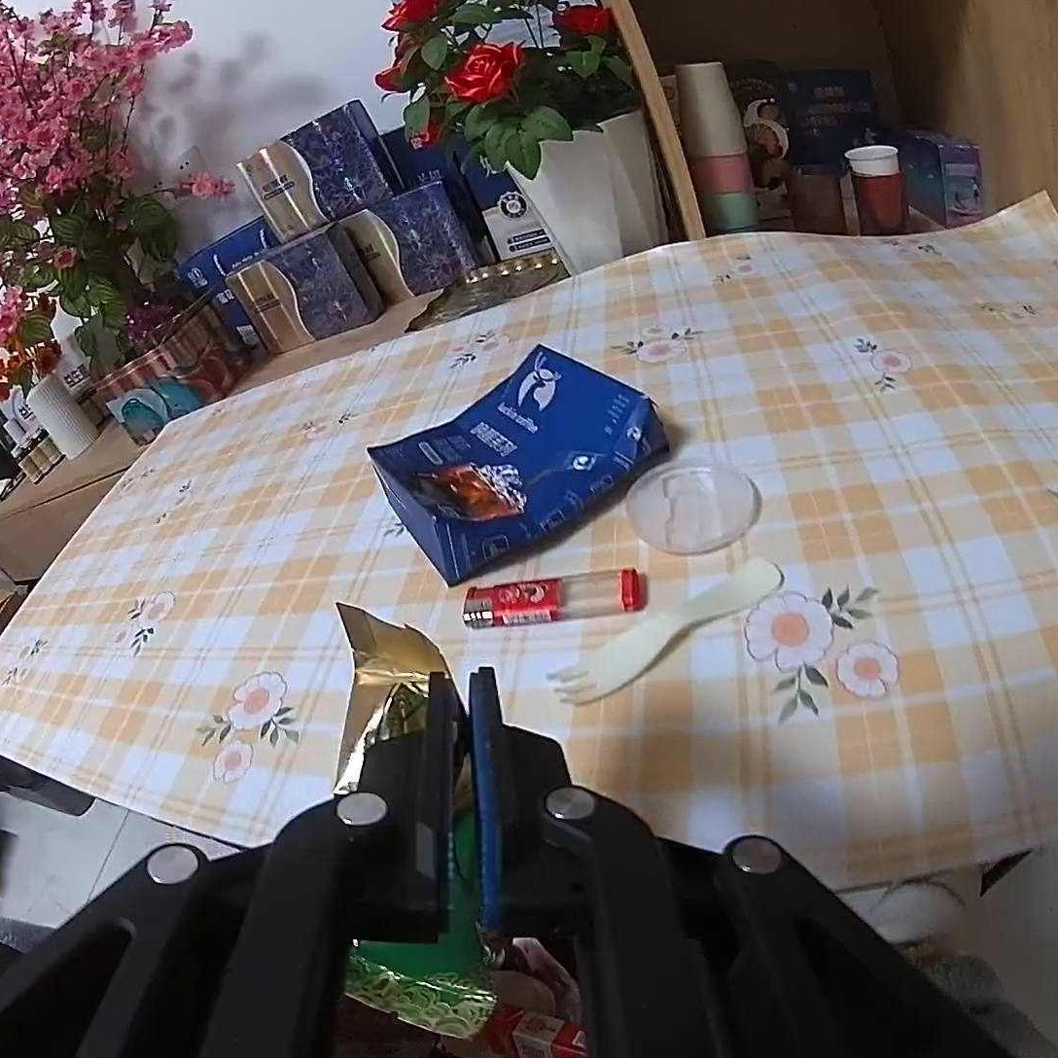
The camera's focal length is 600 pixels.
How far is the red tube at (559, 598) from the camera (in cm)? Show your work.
True size ~ 8.8 cm
Edge pixels: (463, 610), (646, 588)
Size in the image = sqrt((646 - 463)**2 + (610 - 588)**2) = 184 px
Distance = focal length * true size / size in the image = 600 * 8.8 / 184 = 28.7 cm
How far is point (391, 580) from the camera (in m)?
0.344
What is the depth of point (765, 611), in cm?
23.1
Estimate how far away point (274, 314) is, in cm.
90.7
